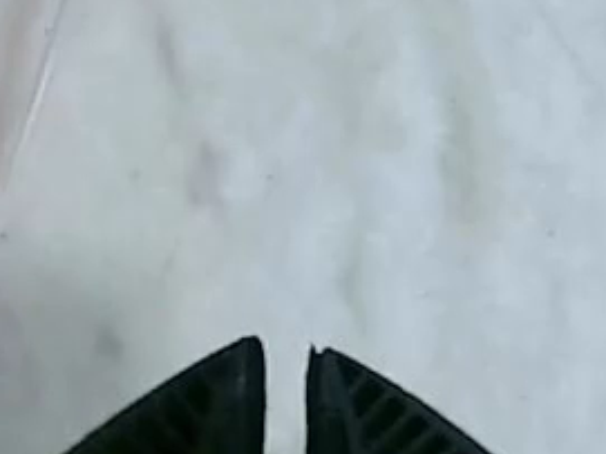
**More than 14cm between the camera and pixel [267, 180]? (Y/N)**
Y

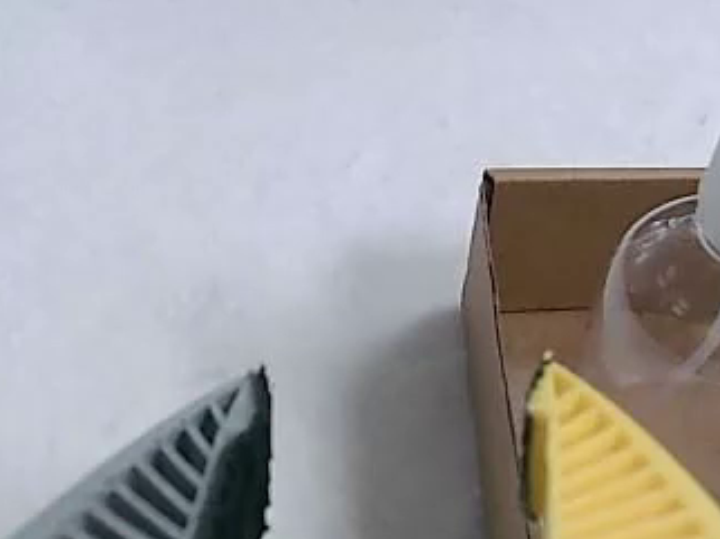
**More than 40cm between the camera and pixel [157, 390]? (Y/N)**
N

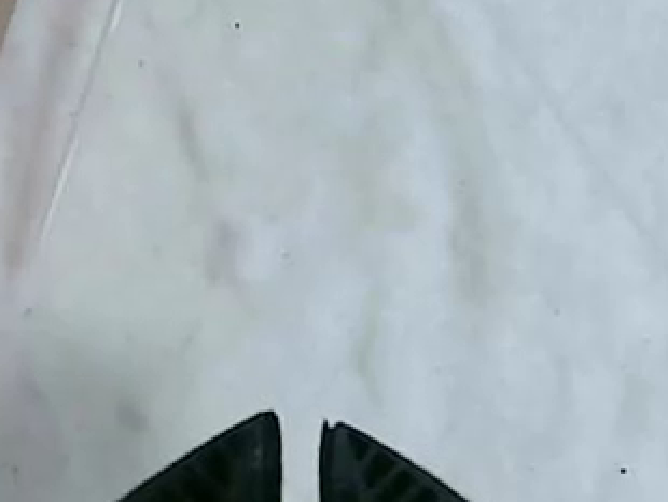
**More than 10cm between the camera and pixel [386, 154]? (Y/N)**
Y

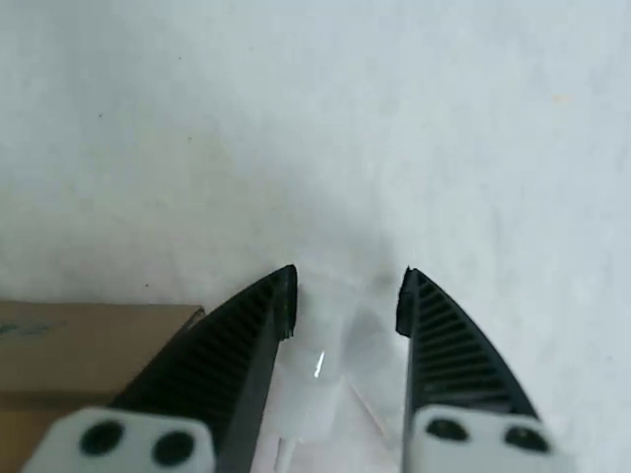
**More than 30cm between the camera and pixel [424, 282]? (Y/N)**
N

